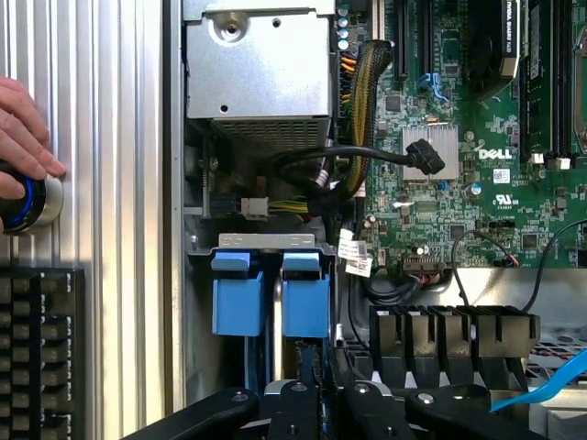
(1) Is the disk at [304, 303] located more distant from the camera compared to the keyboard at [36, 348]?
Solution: no
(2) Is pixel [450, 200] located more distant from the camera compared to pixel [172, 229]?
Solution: yes
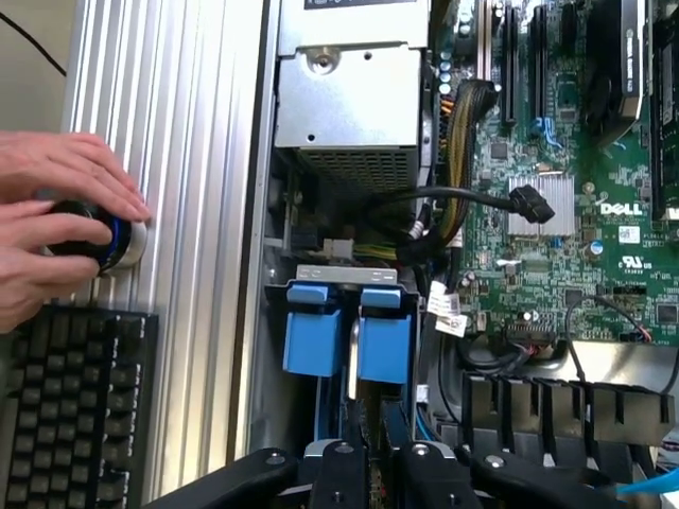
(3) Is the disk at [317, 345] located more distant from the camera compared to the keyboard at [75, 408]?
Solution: no
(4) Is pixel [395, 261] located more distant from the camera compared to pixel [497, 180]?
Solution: no
